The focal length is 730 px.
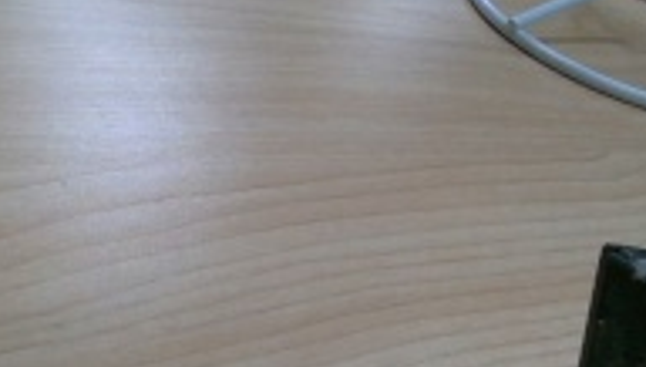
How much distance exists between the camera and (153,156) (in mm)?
193

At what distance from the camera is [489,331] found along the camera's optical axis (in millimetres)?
182

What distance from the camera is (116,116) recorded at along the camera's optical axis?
0.20 meters

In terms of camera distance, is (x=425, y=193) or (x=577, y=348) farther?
(x=425, y=193)

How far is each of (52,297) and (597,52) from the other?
269 millimetres

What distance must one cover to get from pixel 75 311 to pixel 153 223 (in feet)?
0.11

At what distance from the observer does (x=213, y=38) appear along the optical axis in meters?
0.25

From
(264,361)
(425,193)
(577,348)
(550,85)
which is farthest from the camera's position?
(550,85)

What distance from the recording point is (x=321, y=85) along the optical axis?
0.25 m

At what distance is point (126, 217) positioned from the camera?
0.17m

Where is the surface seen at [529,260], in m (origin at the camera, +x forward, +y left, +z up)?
(0.210, -0.055, -0.022)

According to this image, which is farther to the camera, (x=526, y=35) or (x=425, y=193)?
(x=526, y=35)

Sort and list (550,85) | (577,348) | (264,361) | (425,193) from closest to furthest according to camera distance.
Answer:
(264,361)
(577,348)
(425,193)
(550,85)

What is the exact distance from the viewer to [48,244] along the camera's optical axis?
15.8cm

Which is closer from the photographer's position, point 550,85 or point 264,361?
point 264,361

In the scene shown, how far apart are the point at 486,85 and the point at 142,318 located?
176mm

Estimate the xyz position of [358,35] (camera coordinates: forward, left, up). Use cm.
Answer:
(28.7, -1.1, 5.4)

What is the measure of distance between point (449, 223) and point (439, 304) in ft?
0.11

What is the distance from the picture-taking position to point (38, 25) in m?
0.23

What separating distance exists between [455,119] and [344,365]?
0.12 meters

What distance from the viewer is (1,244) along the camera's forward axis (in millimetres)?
153

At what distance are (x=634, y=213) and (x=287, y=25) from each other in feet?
0.43

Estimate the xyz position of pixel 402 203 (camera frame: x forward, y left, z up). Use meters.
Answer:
(0.212, -0.021, -0.006)
